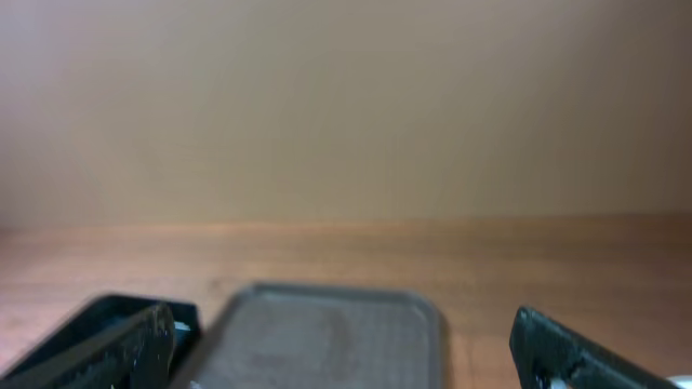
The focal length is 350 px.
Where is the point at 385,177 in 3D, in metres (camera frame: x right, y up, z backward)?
(0.080, 0.029, -0.659)

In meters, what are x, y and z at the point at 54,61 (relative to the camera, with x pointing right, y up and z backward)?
(-0.525, 0.241, -0.632)

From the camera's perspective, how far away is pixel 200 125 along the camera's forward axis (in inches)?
25.86

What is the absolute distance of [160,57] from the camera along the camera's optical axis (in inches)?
23.85

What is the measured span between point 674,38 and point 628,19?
0.234ft

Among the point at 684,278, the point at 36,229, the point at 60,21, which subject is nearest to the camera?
the point at 684,278

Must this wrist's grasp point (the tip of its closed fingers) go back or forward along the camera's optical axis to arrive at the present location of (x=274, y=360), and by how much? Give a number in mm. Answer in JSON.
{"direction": "forward", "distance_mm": 326}

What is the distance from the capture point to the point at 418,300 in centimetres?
47.4

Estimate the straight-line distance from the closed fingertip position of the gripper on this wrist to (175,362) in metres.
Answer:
0.424

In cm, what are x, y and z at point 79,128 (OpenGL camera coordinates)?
(-52.4, 13.0, -69.1)

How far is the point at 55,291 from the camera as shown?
594 mm

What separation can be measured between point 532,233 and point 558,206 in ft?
0.303

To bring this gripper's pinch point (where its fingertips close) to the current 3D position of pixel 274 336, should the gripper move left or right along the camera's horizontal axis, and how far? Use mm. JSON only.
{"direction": "left", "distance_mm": 89}

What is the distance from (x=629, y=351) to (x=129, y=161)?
0.858m

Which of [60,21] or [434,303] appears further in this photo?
[60,21]

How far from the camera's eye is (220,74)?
0.606m

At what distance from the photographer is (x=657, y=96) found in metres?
0.537

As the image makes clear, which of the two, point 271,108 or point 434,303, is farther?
point 271,108

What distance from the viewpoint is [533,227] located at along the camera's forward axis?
0.619 meters

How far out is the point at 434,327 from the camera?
43.6 centimetres

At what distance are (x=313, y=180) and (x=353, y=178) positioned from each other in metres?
0.078

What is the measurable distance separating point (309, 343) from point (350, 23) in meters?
0.468

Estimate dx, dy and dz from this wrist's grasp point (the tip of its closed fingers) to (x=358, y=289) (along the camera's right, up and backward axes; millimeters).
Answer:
(23, -103, -410)

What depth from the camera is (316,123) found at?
627 millimetres

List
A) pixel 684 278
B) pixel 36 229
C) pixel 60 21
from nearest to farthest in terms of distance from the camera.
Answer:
pixel 684 278 → pixel 60 21 → pixel 36 229

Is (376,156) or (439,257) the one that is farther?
(376,156)

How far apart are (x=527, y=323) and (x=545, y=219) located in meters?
0.636
